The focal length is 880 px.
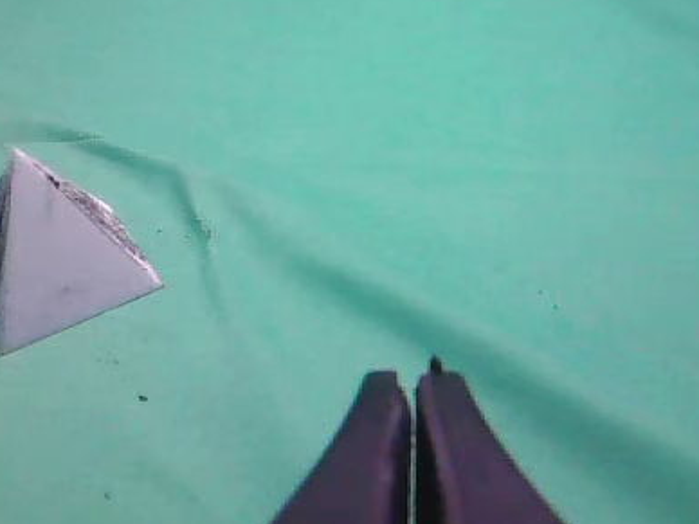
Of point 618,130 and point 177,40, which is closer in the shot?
point 618,130

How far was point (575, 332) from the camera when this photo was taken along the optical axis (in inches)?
12.11

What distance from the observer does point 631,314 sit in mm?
311

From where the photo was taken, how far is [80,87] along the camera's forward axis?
460mm

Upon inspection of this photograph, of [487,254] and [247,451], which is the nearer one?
[247,451]

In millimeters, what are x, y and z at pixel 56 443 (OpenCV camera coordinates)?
(-91, 56, 292)

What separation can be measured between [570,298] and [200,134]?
194 mm

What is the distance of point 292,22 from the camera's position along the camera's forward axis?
1.644ft

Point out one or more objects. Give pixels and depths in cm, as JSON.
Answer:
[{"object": "square pyramid", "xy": [47, 258], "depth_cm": 32.4}, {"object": "green counter", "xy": [588, 132], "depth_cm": 39.6}]

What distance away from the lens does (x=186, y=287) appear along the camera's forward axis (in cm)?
34.1

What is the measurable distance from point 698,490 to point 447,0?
0.335 m

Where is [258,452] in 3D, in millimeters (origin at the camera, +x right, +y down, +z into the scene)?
(-28, 58, 283)

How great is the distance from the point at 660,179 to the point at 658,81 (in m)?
0.082

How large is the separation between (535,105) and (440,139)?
0.178 feet

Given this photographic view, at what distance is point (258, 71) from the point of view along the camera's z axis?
461 mm

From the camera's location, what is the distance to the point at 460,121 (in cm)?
41.2

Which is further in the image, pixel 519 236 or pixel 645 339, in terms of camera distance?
pixel 519 236

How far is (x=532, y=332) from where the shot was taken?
30.9 cm
